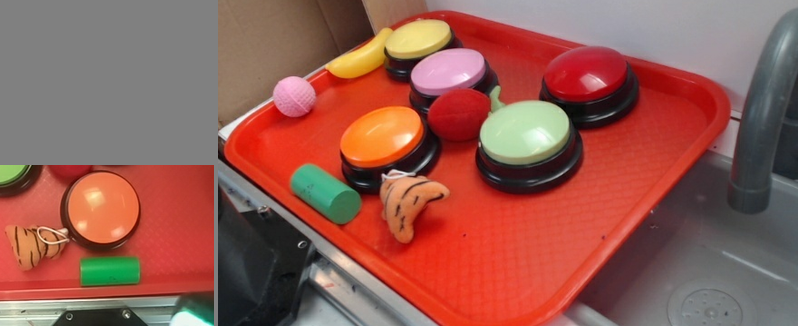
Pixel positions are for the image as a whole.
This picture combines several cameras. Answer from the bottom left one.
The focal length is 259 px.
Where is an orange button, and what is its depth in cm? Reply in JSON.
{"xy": [102, 207], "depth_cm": 25.8}
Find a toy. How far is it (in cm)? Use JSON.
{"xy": [33, 245], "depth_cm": 25.0}
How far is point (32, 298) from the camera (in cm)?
27.7
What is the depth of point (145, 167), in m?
0.299
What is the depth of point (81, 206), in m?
0.258
